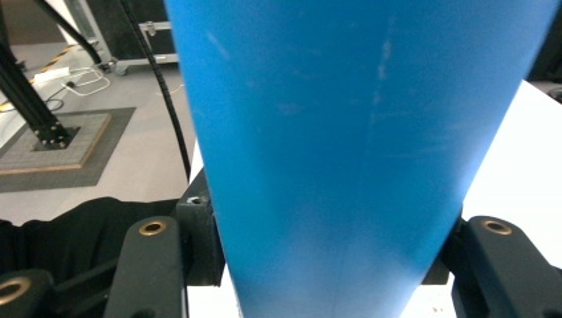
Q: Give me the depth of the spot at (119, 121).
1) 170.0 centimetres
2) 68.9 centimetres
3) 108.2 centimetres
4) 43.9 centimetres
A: 1
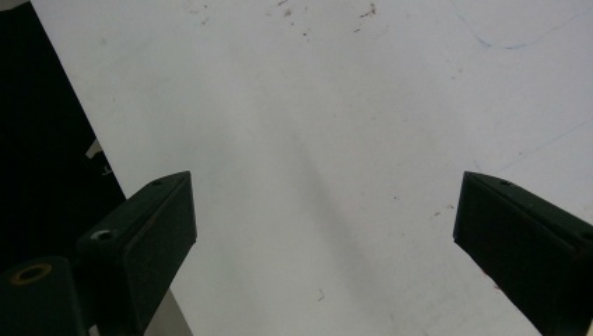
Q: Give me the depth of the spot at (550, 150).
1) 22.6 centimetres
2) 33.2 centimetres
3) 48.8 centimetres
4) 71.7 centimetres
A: 1
